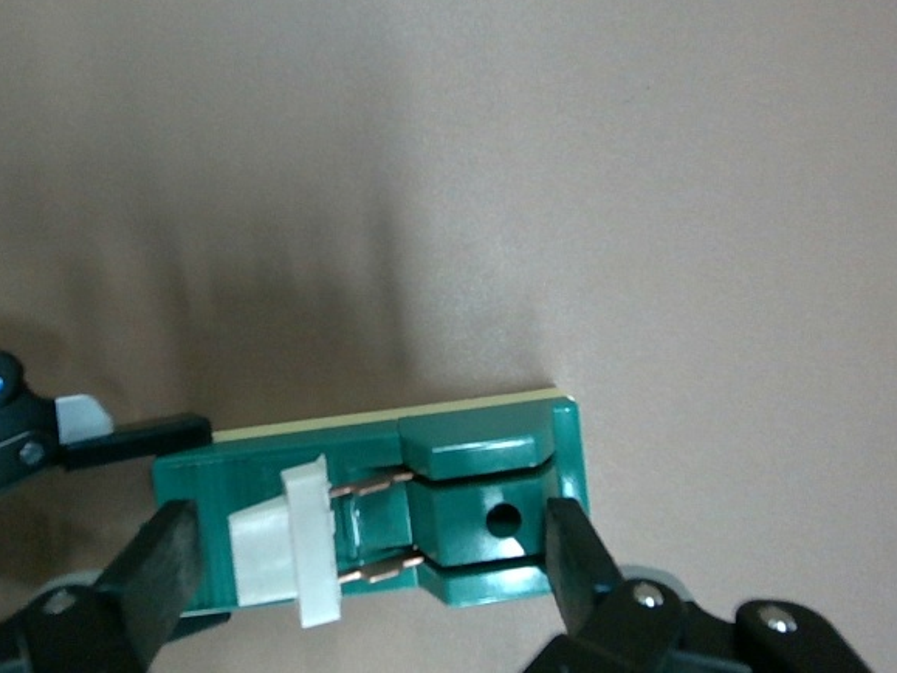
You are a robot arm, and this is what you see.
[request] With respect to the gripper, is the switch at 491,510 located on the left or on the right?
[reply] right
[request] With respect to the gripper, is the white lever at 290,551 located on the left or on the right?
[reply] left
